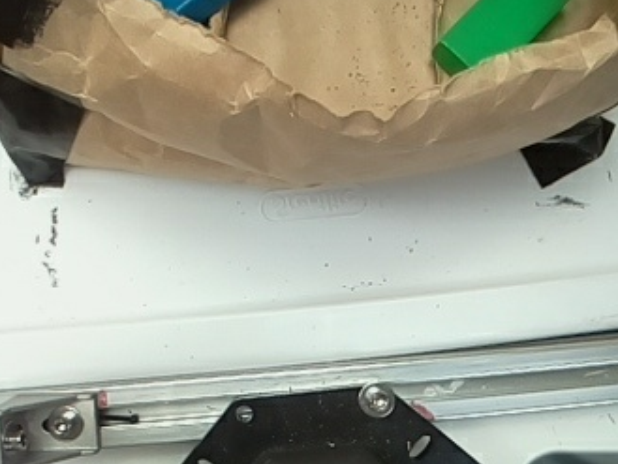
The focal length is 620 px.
Could you estimate how far the point at column 27, row 378 is from the camera (centimeters)?
approximately 28.3 centimetres
The point at column 124, row 412 is how far from the camera (centimeters)?
approximately 28.6 centimetres
What's the z-distance of the point at column 226, row 265 from the camera (centimeters)?
approximately 30.0 centimetres
